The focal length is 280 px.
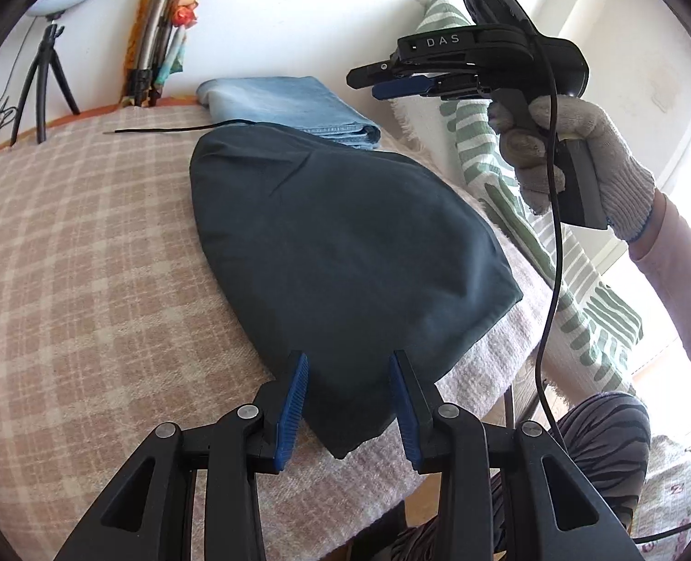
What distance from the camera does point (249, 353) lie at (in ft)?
0.509

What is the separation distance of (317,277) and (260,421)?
0.109 m

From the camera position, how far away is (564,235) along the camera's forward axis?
0.743m

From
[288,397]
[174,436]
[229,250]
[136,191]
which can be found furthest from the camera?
[136,191]

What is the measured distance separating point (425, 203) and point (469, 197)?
319 mm

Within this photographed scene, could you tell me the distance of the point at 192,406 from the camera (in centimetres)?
12.1

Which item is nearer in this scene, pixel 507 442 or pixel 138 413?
pixel 507 442

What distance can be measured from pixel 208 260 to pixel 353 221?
4.28 inches

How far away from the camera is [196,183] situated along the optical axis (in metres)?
0.197

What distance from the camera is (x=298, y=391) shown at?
9.7 centimetres

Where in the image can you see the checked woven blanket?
[101, 274]

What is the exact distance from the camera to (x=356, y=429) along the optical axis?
0.126 metres

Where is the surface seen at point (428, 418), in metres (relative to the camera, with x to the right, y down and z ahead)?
(0.025, 0.041, 0.074)

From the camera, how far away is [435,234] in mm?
213

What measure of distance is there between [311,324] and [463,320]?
3.92 inches

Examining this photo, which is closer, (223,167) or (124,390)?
(124,390)

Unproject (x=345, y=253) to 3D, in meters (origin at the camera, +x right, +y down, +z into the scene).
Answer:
(0.000, -0.018, 0.189)

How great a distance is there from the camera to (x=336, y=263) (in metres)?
0.182
